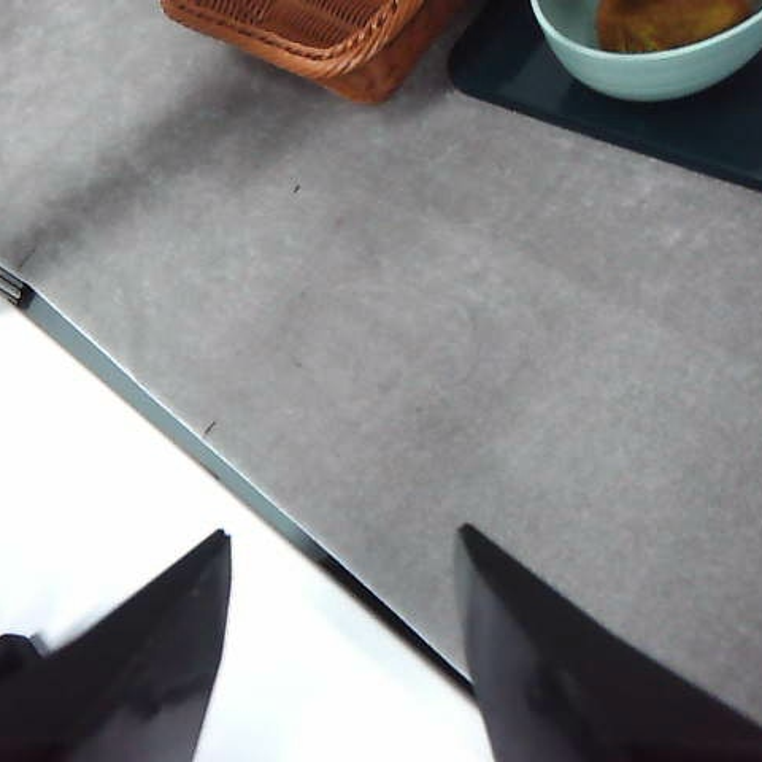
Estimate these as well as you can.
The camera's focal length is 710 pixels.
How much do the fingers need to go left or right to get in line with the bowl at (661, 65)? Roughly is fine.
For the bowl at (661, 65): 14 cm to the right.

Up or down, and how much, to bring the fingers in line with the bowl at (661, 65) in the wrist camera picture? Roughly is fine.
Should be 9 cm up.

Going 9.9 cm along the direction the fingers point: short of the bowl at (661, 65) still?
yes

